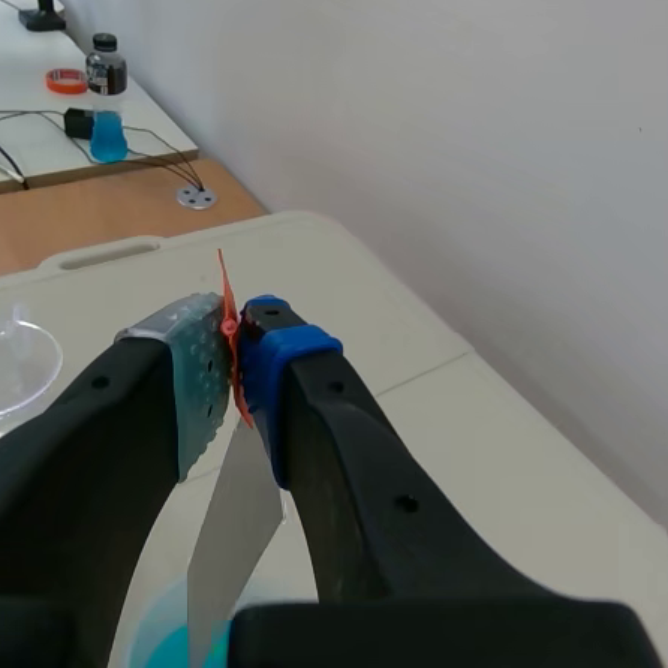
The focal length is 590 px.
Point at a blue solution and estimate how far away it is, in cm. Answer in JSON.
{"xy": [108, 143], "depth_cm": 108.8}
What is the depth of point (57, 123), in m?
1.16
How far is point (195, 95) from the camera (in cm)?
117.5
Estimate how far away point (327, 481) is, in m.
0.08
